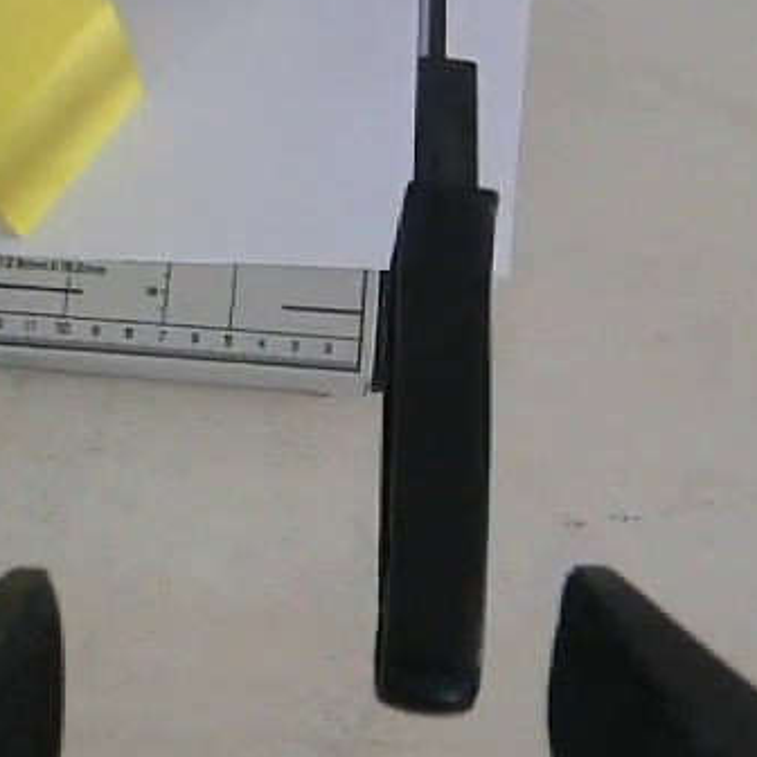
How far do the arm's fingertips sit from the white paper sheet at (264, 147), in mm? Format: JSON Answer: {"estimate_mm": 248}
